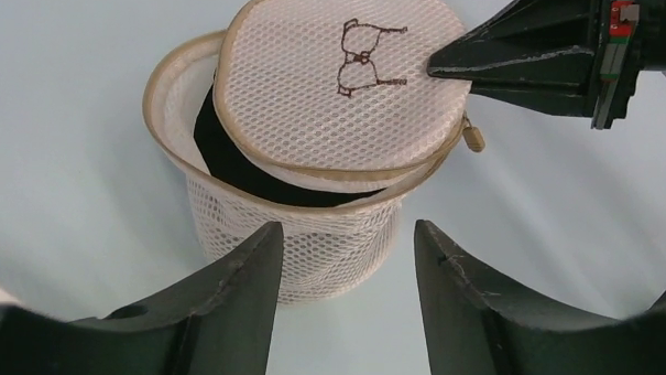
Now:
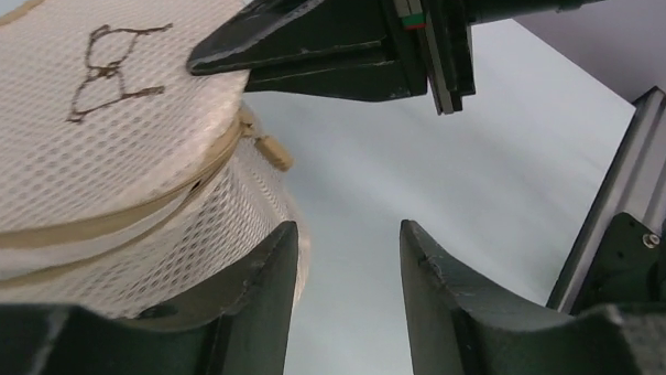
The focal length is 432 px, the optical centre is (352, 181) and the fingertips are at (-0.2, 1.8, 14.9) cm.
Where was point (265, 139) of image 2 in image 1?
[473, 129]
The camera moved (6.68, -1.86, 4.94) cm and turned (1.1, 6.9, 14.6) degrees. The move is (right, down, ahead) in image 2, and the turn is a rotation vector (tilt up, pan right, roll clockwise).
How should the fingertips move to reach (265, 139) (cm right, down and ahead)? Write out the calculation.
In image 1: (473, 129)
Lens distortion: small
With the camera's turn undone = (473, 129) rotated by (-1.1, -6.9, -14.6) degrees = (403, 117)
Disparity in x = 403 - 265 = 138 px
Pixels from centre = 403 - 352 = 51 px
Depth = (focal length · move right - pixels from centre · move ahead) / disparity = (432 · 6.68 - 51 · 4.94) / 138 = (2885.76 - 251.94) / 138 = 2633.82 / 138 = 19.1 cm
Right of the camera = (x - centre x) · depth / focal length = (265 - 352) · 19.1 / 432 = -3.8 cm
Down from the camera = (y - centre y) · depth / focal length = (139 - 181) · 19.1 / 432 = -1.9 cm
Offset = (right, down, depth) - fingertips = (-3.8, -1.9, 19.1) - (-0.2, 1.8, 14.9) = (-3.6, -3.7, 4.2) cm
Is that point where the fingertips would close? no
